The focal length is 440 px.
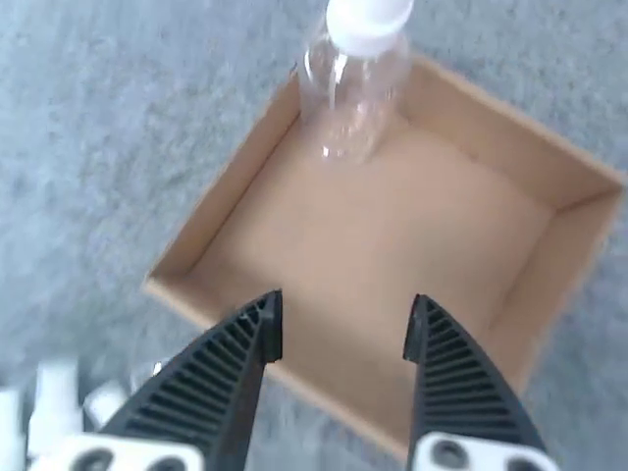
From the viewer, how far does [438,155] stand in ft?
0.815

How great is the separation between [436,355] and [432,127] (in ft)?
0.548

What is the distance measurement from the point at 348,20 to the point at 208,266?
0.147m

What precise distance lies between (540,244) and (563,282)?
0.045 m

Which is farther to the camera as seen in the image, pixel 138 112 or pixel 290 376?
pixel 138 112

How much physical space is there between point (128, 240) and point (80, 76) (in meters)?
0.102

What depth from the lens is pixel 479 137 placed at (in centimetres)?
23.2

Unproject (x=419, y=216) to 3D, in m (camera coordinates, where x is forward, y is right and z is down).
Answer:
(0.243, 0.053, -0.011)

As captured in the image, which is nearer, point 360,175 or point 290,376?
point 290,376

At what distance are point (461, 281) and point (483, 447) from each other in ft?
0.554

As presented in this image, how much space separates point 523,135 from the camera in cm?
21.2

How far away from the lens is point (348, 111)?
0.181m

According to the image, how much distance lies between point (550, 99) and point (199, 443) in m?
0.264

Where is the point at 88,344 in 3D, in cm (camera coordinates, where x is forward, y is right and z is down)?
(22.9, -12.1, 5.6)

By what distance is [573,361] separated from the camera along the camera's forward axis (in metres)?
0.238

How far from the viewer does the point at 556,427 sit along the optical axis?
9.17 inches

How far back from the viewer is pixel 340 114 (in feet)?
0.608

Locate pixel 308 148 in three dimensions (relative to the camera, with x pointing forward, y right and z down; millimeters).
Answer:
(246, -8, -49)

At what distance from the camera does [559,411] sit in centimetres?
23.4

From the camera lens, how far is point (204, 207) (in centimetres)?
21.2
